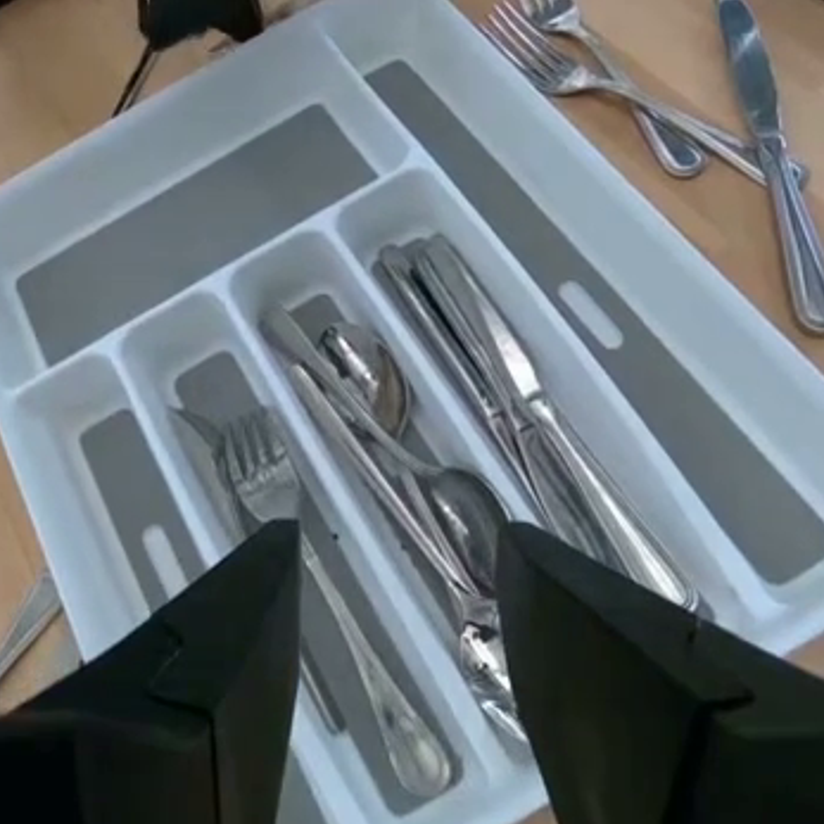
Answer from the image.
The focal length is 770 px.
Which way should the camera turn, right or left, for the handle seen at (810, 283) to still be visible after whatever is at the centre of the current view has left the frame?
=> right
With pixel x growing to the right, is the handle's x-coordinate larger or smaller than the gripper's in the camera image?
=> larger
